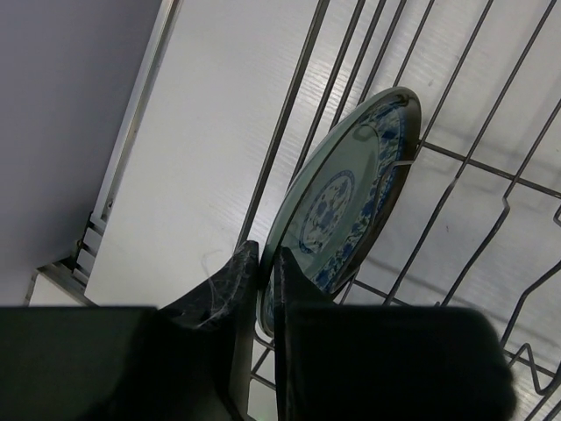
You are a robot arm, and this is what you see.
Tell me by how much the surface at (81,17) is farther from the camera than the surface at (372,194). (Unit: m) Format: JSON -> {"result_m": 0.033}
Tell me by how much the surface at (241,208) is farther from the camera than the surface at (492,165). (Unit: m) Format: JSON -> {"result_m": 0.064}
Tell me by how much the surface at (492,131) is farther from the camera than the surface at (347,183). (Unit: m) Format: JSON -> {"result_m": 0.036}
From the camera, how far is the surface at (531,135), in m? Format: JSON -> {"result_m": 0.221}
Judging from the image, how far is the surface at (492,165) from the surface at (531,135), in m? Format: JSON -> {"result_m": 0.028}
